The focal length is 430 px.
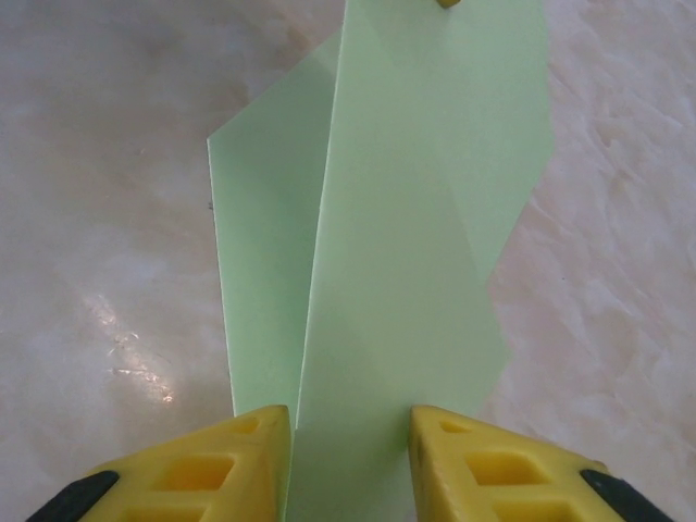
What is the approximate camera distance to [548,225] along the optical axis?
6.44 inches

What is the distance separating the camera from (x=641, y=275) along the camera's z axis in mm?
170

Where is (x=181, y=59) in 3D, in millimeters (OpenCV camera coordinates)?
(-54, -67, 138)

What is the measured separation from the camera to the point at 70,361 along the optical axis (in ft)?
0.324

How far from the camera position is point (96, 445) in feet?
0.311

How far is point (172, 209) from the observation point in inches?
4.69

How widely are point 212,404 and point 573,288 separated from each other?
0.130 meters

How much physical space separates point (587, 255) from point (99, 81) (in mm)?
179

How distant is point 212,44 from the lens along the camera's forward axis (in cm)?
14.4

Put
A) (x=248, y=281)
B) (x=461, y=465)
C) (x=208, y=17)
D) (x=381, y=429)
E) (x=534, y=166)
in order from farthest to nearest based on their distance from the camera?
1. (x=534, y=166)
2. (x=208, y=17)
3. (x=248, y=281)
4. (x=381, y=429)
5. (x=461, y=465)

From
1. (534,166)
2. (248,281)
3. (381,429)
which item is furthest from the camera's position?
(534,166)

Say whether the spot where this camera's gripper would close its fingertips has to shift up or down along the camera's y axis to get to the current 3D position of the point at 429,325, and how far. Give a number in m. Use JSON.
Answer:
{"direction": "up", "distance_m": 0.021}

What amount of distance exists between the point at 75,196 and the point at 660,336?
203mm

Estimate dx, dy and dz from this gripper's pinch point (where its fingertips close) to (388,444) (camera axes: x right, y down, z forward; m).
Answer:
(0.008, 0.005, 0.002)

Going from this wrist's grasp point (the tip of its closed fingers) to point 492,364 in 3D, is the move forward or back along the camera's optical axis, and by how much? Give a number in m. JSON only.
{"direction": "forward", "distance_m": 0.040}

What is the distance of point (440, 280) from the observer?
0.107 meters

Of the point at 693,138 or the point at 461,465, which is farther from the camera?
the point at 693,138

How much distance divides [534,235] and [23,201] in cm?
16.1

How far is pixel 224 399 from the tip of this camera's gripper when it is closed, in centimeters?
3.4

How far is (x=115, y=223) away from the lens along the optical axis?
0.371 ft

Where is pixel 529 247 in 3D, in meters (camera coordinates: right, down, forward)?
(0.066, -0.007, 0.156)

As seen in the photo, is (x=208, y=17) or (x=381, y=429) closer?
(x=381, y=429)

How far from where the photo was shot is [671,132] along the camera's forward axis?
0.215 metres

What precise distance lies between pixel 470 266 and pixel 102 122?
113mm

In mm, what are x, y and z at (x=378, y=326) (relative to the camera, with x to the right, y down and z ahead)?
(7, 13, 92)

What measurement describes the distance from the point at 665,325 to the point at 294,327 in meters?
0.146

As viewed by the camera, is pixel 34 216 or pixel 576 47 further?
pixel 576 47
